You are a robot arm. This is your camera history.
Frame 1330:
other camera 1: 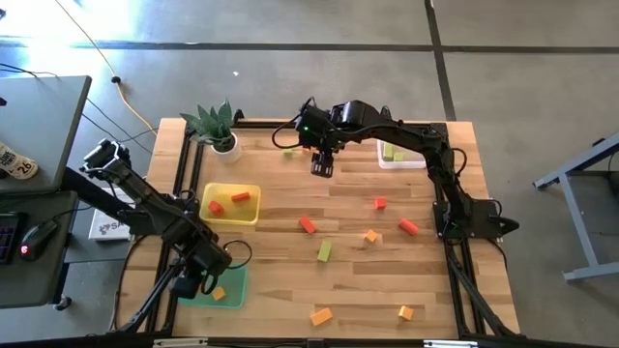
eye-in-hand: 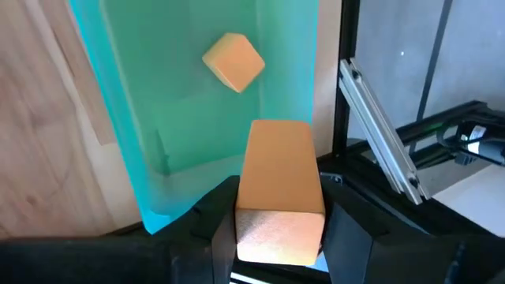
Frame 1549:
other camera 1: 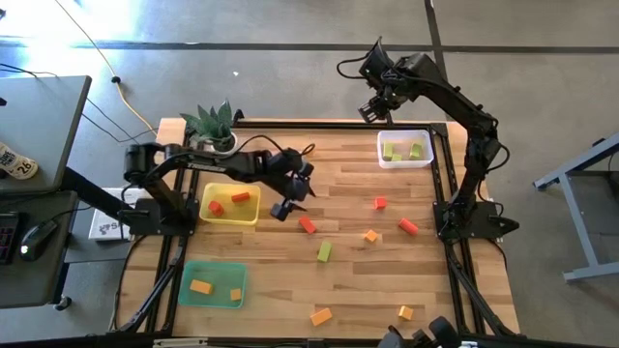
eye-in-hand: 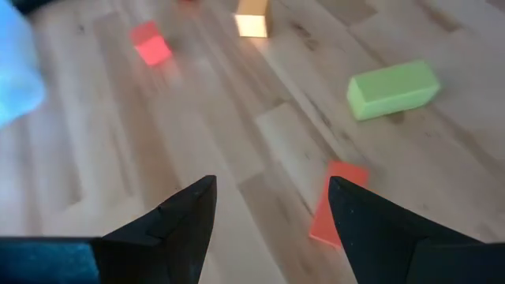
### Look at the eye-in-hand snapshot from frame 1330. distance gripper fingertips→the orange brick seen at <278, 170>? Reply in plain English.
The gap is 16 mm.

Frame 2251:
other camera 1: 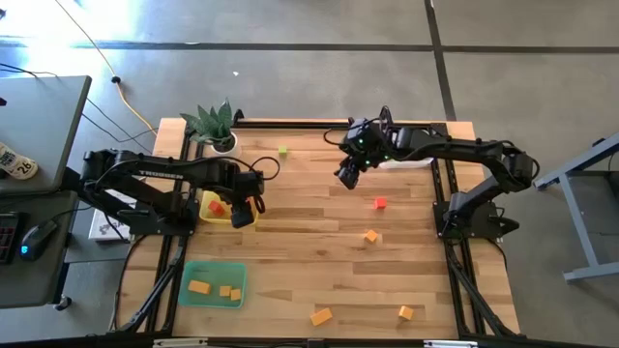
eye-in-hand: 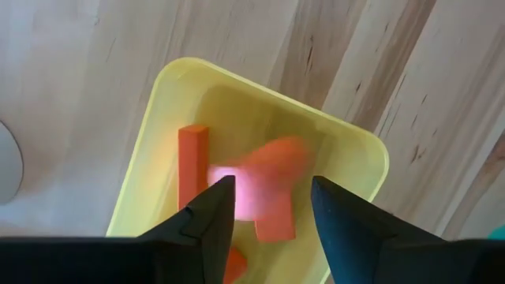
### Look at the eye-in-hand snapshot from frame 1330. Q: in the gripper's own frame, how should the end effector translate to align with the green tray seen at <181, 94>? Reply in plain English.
Adjust 69 mm left and 23 mm up.

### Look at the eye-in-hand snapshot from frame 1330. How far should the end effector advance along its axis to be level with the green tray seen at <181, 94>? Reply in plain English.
It's 112 mm.

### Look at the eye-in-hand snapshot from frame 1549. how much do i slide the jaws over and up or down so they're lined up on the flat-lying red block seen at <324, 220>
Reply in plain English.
Go 41 mm right and 60 mm down.

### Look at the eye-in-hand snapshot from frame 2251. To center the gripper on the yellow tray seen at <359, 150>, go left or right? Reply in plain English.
Right, judging by the image.

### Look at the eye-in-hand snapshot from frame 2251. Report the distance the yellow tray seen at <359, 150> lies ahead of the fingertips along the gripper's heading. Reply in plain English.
86 mm more.

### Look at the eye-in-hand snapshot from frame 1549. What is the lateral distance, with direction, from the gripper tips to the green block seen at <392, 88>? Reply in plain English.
Roughly 99 mm right for the green block seen at <392, 88>.

